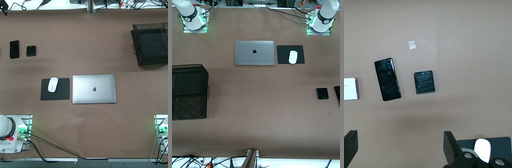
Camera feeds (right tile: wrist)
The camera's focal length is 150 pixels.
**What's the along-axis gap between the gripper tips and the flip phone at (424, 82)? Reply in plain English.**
0.390 metres in the pointing direction.

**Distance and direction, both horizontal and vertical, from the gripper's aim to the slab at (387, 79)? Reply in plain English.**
0.079 metres left and 0.027 metres up to line up with the slab at (387, 79).

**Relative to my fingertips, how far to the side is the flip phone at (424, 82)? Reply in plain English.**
Best guess: 0.063 metres right.

